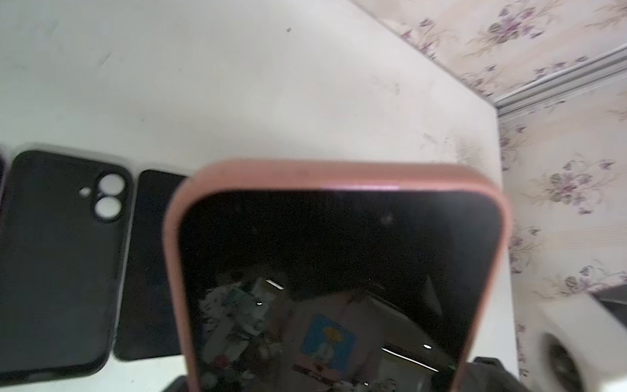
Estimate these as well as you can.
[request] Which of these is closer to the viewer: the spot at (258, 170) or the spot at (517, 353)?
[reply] the spot at (258, 170)
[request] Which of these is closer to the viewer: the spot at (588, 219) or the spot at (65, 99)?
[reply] the spot at (65, 99)
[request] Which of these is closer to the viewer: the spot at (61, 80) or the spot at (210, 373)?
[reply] the spot at (210, 373)
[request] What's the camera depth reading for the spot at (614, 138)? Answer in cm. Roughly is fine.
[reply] roughly 63cm
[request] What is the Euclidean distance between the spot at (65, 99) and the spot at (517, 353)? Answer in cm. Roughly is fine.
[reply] roughly 86cm
